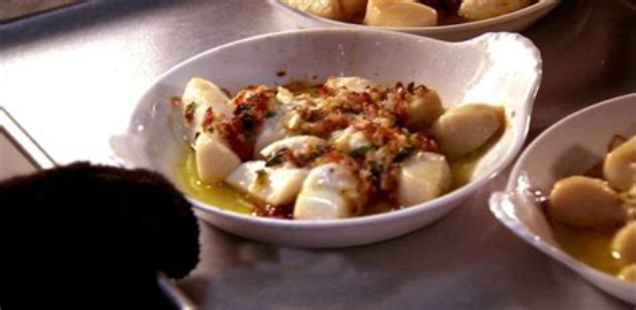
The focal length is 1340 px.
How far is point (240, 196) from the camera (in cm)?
64.0
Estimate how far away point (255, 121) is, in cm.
66.1
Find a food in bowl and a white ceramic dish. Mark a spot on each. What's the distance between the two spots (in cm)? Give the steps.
Food in bowl: pixel (329, 146), depth ≈ 63.9 cm
White ceramic dish: pixel (325, 61), depth ≈ 72.9 cm
Gap across the image ≈ 4.7 cm
Depth gap = 72.9 - 63.9 = 9.0 cm
Total distance = √(gap across the image² + depth gap²) = √(4.7² + 9.0²) = 10.2 cm
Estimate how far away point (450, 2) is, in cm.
80.2
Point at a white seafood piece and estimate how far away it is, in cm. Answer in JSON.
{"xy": [267, 181], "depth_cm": 63.2}
